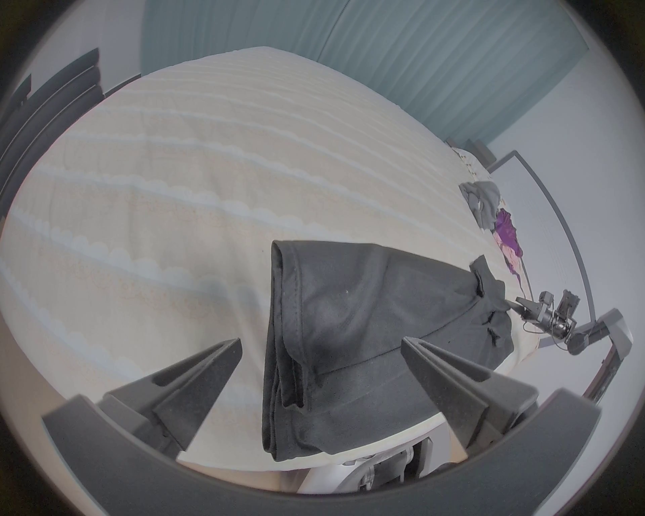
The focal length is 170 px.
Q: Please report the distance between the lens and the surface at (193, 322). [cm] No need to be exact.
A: 10 centimetres.
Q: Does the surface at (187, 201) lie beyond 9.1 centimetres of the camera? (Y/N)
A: Y.
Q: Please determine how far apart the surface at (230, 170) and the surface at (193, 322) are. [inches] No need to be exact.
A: 6 inches.
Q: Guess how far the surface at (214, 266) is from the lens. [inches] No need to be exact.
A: 5 inches.
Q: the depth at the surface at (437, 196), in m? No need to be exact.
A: 0.37 metres.
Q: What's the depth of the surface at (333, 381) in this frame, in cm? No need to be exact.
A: 12 centimetres.
